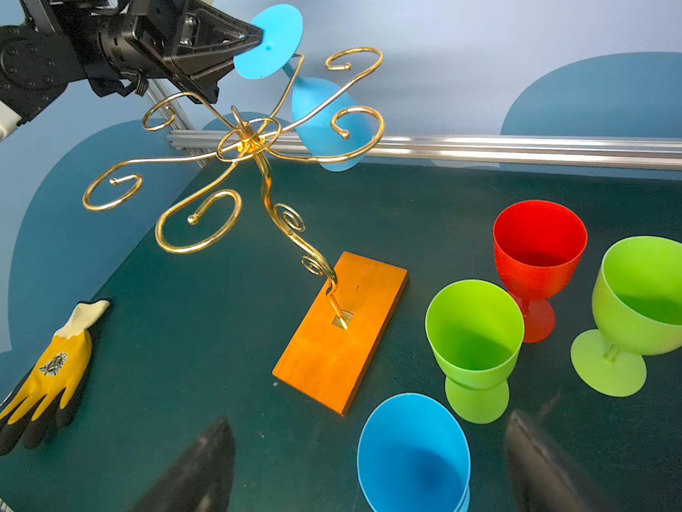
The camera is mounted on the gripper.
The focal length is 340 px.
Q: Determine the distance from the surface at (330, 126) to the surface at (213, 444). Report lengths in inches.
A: approximately 12.8 in
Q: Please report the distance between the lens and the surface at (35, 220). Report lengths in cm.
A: approximately 72.6 cm
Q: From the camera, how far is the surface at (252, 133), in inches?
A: approximately 11.6 in
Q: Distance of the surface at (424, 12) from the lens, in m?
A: approximately 0.486 m
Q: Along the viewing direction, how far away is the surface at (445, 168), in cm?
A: approximately 66.5 cm
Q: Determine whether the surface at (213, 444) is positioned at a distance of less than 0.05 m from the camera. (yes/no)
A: no
